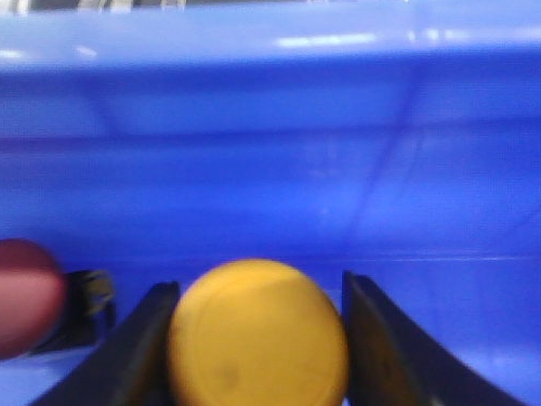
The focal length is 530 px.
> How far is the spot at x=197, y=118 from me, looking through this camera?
The distance from the camera to the spot at x=197, y=118 is 12.1 centimetres.
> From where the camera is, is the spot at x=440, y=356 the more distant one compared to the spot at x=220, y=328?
no
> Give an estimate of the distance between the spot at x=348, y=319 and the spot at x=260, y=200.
Straight-line distance, the spot at x=348, y=319 to the spot at x=260, y=200: 6.7 centimetres.
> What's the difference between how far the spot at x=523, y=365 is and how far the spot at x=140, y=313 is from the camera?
Behind the spot at x=140, y=313, at a greater camera distance, sits the spot at x=523, y=365, by 13.0 centimetres.
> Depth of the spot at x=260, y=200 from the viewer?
The spot at x=260, y=200 lies at roughly 16.7 centimetres from the camera.
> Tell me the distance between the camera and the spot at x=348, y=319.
In camera coordinates, the spot at x=348, y=319 has a depth of 10.8 centimetres.
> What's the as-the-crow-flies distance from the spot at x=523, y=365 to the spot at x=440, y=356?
A straight line from the spot at x=523, y=365 to the spot at x=440, y=356 would be 17.0 centimetres long.
